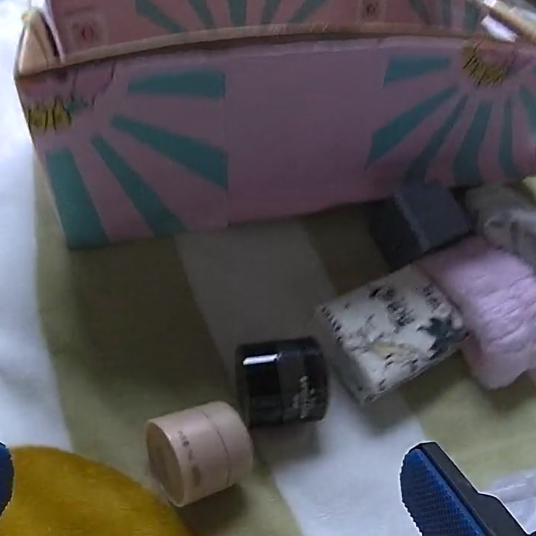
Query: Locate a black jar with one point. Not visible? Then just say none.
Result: (282, 380)
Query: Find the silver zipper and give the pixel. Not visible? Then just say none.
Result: none
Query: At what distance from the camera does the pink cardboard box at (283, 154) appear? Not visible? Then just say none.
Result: roughly 0.212 m
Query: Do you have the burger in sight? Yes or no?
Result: no
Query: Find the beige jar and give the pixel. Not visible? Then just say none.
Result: (198, 451)
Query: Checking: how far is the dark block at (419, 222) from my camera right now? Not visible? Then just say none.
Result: roughly 0.213 m
